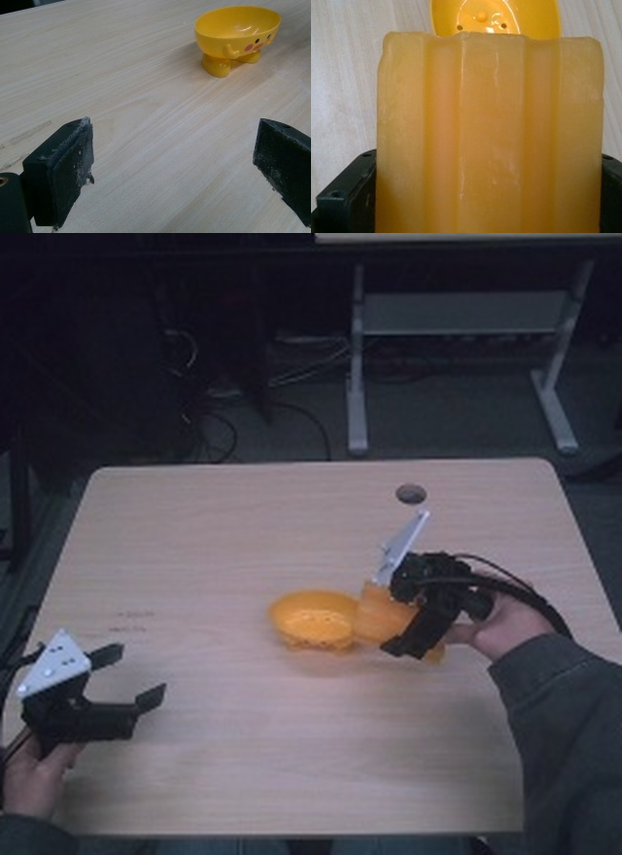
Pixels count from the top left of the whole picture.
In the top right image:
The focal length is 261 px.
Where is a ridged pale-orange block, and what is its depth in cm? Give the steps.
Position in the image: (489, 160)
Edges: (377, 159), (601, 161)
Apparent span = sqrt((601 - 377)^2 + (161 - 159)^2) = 224 px
Physical span ≈ 6.7 cm
Distance = focal length * physical span / apparent span = 261 * 6.7 / 224 = 7.8 cm
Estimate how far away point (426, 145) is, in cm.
7.6
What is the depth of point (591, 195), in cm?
7.7
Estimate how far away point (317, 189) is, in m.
0.19
